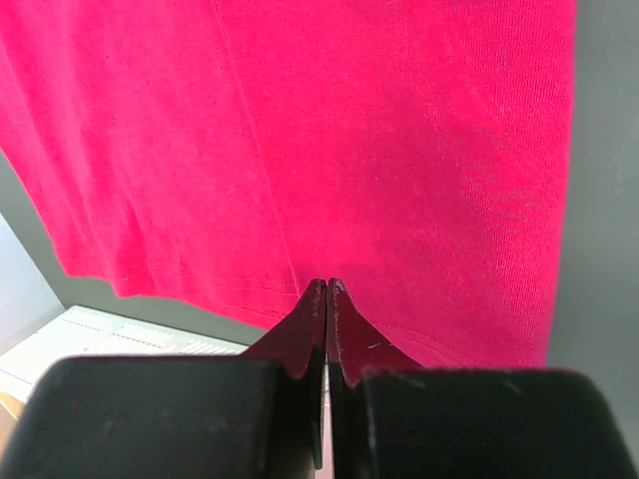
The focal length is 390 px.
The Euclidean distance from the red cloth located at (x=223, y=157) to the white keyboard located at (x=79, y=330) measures 25.5 cm.
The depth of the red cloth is 18.4 cm.
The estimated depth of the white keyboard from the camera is 33.7 cm.
